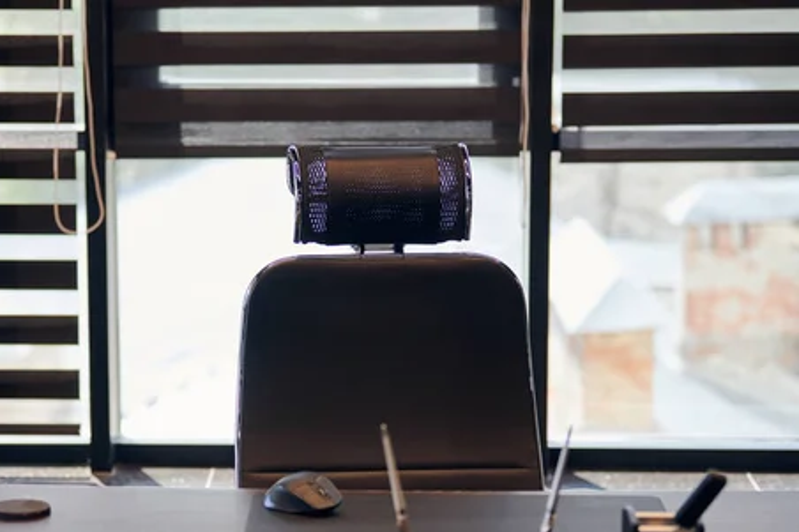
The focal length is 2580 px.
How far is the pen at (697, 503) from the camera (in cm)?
281.5
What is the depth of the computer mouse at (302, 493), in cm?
319.0
